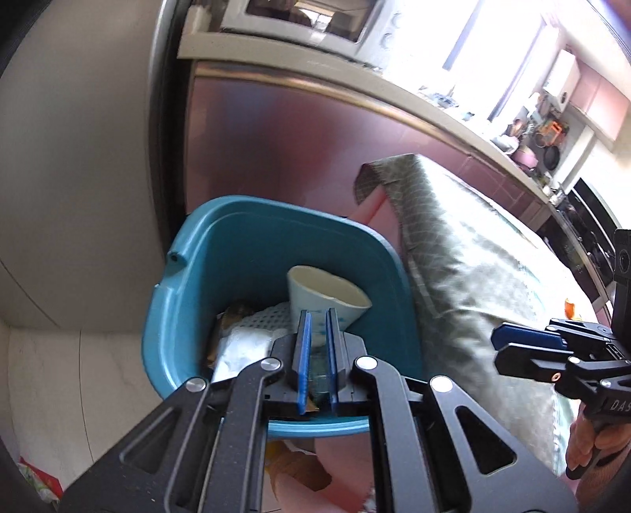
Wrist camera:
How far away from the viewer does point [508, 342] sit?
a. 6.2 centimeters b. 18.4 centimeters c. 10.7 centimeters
c.
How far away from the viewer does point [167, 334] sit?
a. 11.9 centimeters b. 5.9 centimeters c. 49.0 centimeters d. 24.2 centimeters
a.
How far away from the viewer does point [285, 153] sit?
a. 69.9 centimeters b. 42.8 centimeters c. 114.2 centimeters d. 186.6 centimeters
b.
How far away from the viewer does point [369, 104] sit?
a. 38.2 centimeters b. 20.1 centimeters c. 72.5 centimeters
a.
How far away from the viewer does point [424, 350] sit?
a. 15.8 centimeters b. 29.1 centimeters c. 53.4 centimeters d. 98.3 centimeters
a.
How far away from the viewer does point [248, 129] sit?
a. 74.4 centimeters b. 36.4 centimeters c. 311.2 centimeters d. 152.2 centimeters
b.
